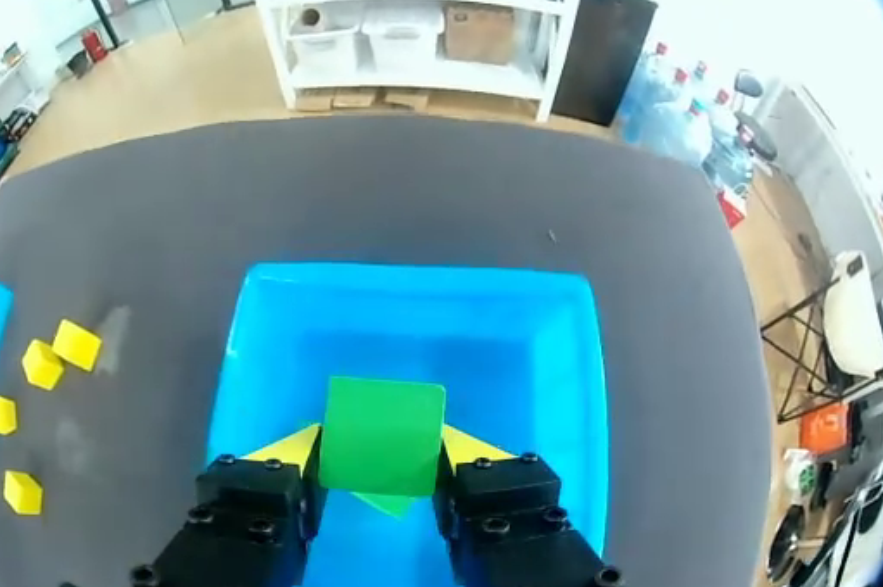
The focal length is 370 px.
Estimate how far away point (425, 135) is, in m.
0.304
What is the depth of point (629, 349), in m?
0.212
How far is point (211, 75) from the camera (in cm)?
168.7
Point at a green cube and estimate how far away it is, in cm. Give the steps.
Location: (382, 435)
Edges: (323, 432), (439, 442)
Span in the image = √((439 - 323)² + (442 - 432)²) = 116 px
Real span ≈ 3.4 cm
Distance = focal length × real span / span in the image = 370 × 3.4 / 116 = 10.8 cm
